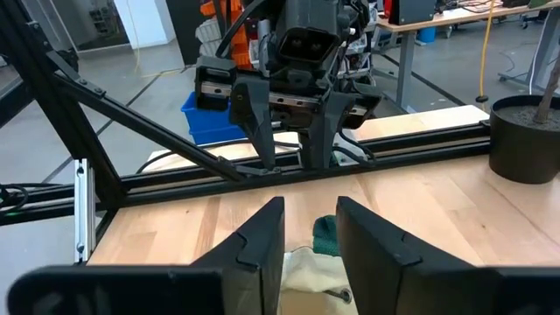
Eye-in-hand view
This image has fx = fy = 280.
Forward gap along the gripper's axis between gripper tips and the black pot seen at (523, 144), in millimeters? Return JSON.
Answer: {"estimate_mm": 272}
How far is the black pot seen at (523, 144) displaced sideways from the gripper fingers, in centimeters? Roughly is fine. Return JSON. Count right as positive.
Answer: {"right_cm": 32}
